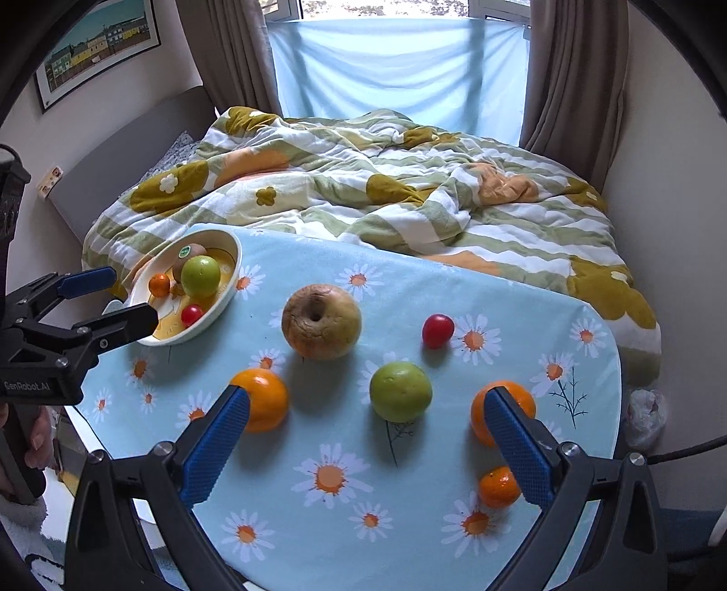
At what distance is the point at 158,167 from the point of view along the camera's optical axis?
36.66 inches

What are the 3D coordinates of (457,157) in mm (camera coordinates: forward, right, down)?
(806, 317, -520)

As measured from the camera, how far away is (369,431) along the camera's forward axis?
0.231 m

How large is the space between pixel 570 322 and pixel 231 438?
0.350m

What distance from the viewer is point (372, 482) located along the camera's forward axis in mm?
205

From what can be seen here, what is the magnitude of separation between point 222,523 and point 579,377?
1.288ft

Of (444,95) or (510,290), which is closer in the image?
(510,290)

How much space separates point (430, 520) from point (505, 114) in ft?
5.074

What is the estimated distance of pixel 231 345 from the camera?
0.956ft

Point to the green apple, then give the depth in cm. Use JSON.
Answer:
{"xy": [400, 391], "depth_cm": 20.5}

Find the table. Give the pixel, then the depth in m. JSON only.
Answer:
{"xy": [318, 523], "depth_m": 0.185}

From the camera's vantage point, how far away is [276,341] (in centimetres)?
29.0

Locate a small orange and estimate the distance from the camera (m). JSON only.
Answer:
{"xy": [499, 488], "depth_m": 0.164}

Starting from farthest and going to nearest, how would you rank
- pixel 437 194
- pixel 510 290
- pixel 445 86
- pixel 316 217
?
pixel 445 86 → pixel 316 217 → pixel 437 194 → pixel 510 290

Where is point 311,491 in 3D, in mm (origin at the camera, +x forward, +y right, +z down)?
(203, -46, 156)

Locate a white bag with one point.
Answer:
[645,415]

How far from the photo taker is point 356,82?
1.091 metres

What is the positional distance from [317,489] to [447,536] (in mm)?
120

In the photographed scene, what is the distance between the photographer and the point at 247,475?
0.211 metres

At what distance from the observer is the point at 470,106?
1.029m

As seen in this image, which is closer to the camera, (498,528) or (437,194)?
(498,528)
